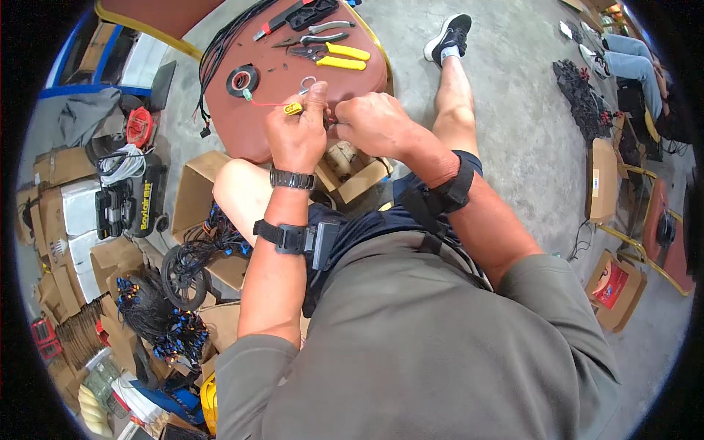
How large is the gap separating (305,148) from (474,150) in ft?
1.373

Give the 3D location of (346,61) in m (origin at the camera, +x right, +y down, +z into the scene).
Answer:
(-0.020, -0.290, 0.327)

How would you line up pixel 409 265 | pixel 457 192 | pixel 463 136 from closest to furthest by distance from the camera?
pixel 457 192 → pixel 409 265 → pixel 463 136

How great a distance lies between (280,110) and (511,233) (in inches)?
12.20

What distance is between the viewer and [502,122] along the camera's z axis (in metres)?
0.694

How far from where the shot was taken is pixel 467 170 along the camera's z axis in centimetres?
24.2

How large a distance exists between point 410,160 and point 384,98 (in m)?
0.092

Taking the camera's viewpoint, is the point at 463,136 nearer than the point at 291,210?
No

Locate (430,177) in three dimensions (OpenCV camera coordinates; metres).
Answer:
(0.085, -0.054, 0.252)

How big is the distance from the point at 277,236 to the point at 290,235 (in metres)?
0.016

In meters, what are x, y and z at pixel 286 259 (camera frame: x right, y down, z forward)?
(-0.090, 0.045, 0.273)

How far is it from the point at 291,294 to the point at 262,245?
0.244ft

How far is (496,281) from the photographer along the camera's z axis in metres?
0.255

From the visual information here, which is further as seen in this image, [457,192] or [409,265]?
[409,265]

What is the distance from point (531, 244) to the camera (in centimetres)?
22.4

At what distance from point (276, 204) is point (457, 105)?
522mm

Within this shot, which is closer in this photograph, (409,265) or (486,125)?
(409,265)

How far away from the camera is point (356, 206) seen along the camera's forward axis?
2.873 feet

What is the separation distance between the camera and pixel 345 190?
738mm

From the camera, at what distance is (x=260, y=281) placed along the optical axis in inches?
10.28

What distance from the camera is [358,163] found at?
0.833m

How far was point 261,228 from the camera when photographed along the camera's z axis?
0.274 metres

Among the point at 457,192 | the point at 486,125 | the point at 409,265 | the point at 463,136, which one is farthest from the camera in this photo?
the point at 486,125
